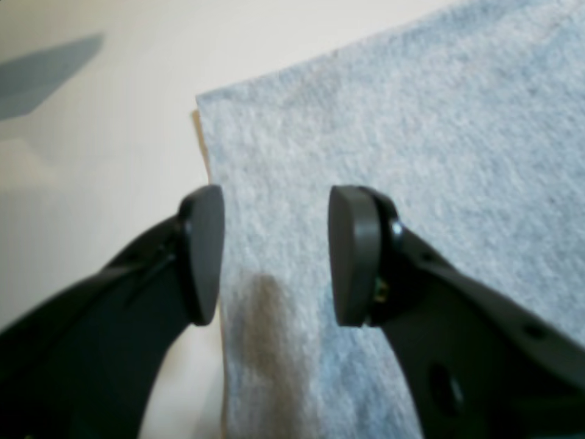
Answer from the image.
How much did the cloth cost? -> The photo doesn't show what the cloth cost, so I can't tell.
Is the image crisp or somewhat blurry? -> Somewhat blurry
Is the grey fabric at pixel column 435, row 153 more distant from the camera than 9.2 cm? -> Yes.
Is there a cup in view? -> No, there is no cup in view.
